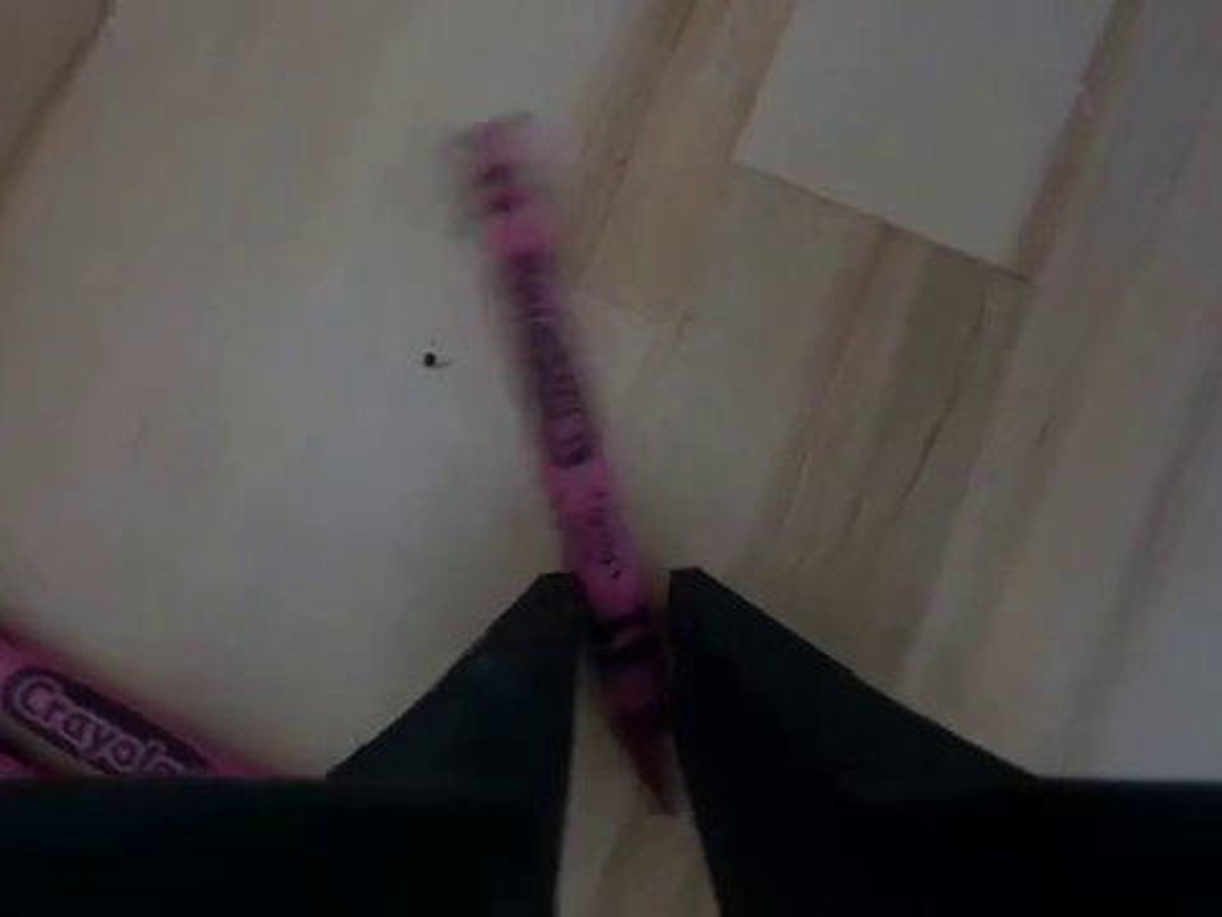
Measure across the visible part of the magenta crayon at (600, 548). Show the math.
Actual size ≈ 9.2 cm
Opposite edges: (489, 121), (668, 808)
Apparent size = √((668 − 489)² + (808 − 121)²) = 710 px
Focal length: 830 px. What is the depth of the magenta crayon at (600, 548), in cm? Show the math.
Distance from the camera = focal length × actual size / apparent size = 830 × 9.2 / 710 = 10.8 cm
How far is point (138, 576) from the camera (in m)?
0.105
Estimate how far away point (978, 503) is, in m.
0.105
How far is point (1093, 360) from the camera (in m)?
0.106
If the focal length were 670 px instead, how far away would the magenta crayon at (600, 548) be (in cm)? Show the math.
Distance from the camera = focal length × actual size / apparent size = 670 × 9.2 / 710 = 8.7 cm
